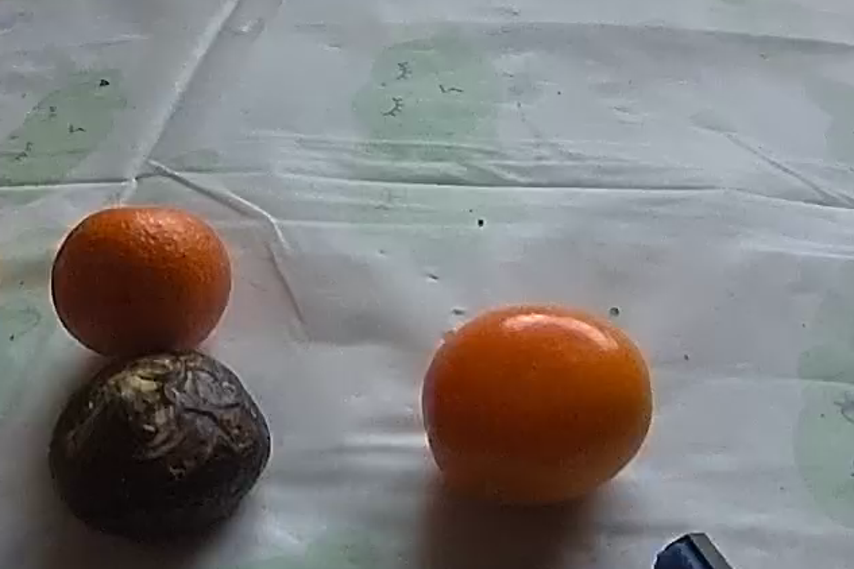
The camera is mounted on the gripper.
**Question:** If this picture were projected onto a screen, which side would the dark wrinkled fruit at pixel (165, 441) be on for the audience in front: left or right?
**Answer:** Left.

**Question:** Facing the camera, which way do I nudge the small orange at pixel (532, 391) so it gets nearer the dark wrinkled fruit at pixel (165, 441), my left or right?
**Answer:** Right.

